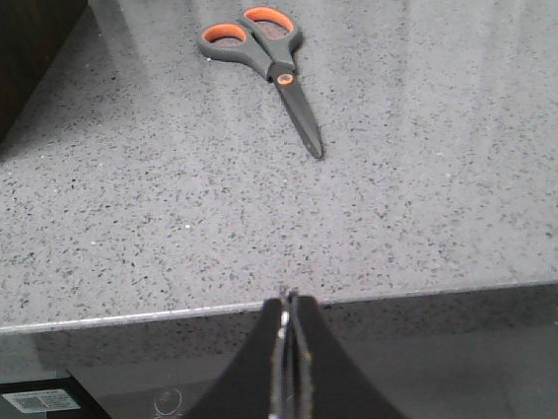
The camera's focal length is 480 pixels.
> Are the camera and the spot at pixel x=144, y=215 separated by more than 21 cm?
Yes.
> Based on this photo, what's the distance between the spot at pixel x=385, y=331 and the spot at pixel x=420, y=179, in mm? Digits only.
85
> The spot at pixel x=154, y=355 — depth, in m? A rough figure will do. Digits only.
0.25
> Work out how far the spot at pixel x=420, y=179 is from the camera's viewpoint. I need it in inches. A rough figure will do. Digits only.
10
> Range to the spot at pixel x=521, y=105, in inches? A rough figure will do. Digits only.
12
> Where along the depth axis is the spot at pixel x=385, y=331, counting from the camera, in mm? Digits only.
236
